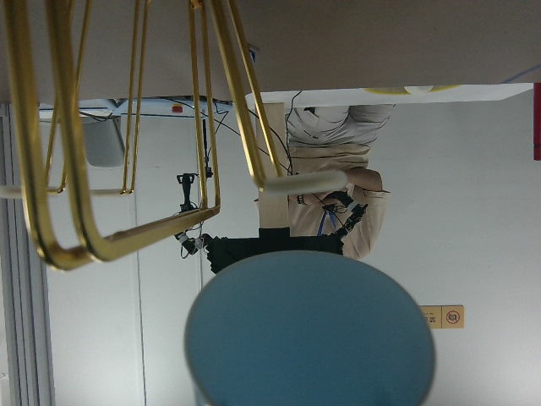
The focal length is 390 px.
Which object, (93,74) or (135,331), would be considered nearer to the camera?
(93,74)

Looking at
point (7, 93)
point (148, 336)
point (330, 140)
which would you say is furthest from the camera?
point (148, 336)

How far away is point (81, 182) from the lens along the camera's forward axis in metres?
0.098

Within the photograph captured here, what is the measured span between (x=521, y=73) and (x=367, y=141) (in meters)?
1.061

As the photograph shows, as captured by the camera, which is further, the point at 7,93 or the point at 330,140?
the point at 330,140

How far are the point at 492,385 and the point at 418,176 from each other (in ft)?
4.755

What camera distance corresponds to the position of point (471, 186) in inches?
98.14

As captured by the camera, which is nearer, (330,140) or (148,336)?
(330,140)

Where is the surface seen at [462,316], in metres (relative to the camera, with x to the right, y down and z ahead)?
(1.247, 0.727, 2.539)

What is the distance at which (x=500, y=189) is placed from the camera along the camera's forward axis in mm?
2481

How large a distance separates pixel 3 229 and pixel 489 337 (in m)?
2.772

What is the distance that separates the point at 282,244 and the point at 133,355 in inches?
75.48

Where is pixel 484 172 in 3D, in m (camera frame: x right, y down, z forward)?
(1.358, -0.205, 2.483)

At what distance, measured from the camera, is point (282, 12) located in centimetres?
35.0

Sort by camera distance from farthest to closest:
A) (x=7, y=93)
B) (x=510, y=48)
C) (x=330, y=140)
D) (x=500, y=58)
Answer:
1. (x=330, y=140)
2. (x=7, y=93)
3. (x=500, y=58)
4. (x=510, y=48)

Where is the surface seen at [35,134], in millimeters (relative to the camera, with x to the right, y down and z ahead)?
(-62, -19, 103)

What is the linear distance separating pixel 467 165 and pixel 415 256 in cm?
66.7

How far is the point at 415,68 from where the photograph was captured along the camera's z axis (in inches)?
21.19

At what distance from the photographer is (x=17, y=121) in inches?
3.98

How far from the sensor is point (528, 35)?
42.6cm

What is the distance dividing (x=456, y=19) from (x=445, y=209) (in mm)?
2343

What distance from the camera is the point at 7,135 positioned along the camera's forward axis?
0.627 metres

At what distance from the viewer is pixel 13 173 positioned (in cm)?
63.1
